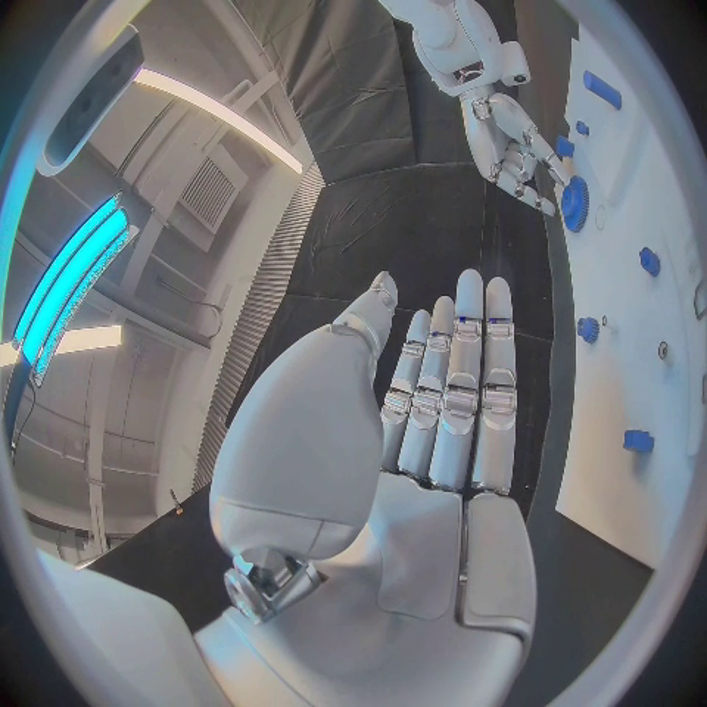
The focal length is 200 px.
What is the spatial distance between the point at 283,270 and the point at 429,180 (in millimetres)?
1008

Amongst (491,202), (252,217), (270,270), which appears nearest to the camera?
(491,202)

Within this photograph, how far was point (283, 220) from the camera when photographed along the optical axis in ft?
4.85

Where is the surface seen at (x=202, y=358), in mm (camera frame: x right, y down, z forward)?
(-1259, 21, 1345)

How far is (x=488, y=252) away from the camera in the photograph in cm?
65.3

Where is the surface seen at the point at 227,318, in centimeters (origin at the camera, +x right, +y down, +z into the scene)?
(-101.4, -23.1, 136.7)

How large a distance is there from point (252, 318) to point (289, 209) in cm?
85.5

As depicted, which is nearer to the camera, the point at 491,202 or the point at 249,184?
the point at 491,202

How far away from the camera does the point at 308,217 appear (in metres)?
1.31

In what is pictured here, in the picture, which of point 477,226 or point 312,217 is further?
point 312,217

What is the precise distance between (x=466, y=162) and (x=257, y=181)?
211.1 centimetres

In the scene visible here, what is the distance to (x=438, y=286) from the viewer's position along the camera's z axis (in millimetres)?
718

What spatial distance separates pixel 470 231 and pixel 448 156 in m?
0.52

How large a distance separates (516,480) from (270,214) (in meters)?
2.20

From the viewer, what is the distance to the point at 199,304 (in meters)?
1.51

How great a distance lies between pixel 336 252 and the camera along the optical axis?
3.326 ft

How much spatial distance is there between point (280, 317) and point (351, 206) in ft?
2.21

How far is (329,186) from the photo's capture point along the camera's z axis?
124.7cm

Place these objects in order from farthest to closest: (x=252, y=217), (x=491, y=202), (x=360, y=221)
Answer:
(x=252, y=217)
(x=360, y=221)
(x=491, y=202)

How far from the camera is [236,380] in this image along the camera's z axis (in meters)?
1.15

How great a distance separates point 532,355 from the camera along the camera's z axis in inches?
20.63

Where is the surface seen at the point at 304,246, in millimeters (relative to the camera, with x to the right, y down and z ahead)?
(-331, -554, 1167)
